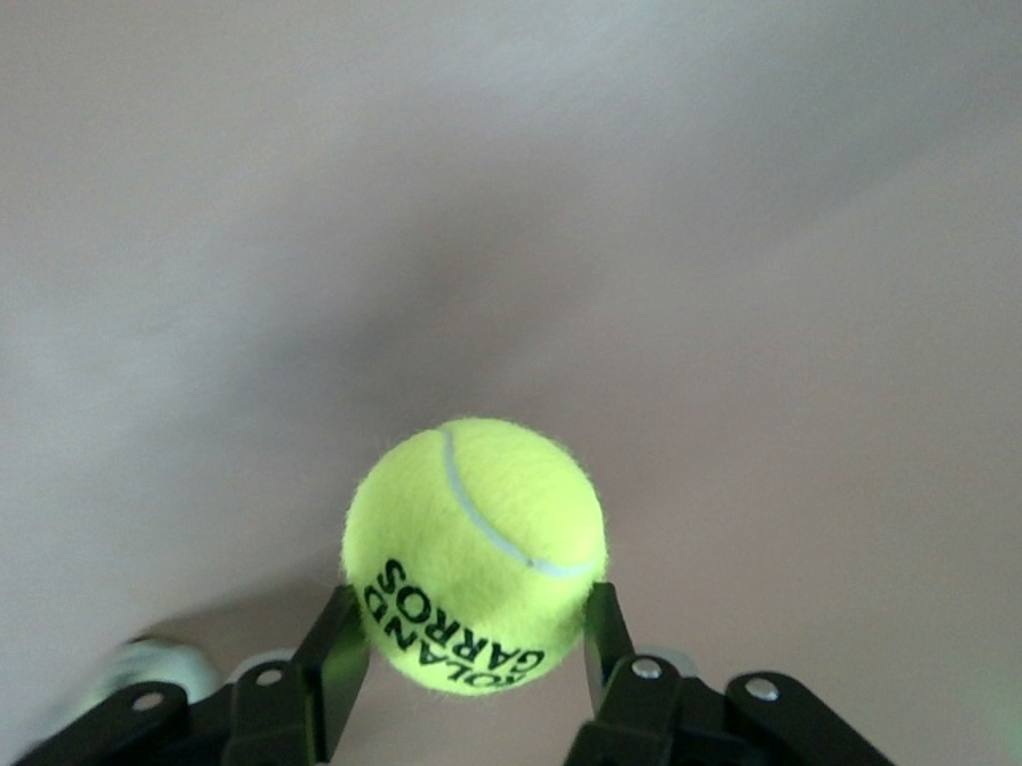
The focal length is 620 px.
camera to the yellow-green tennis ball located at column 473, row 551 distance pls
12.8 centimetres

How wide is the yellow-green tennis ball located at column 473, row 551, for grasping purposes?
5.9 centimetres

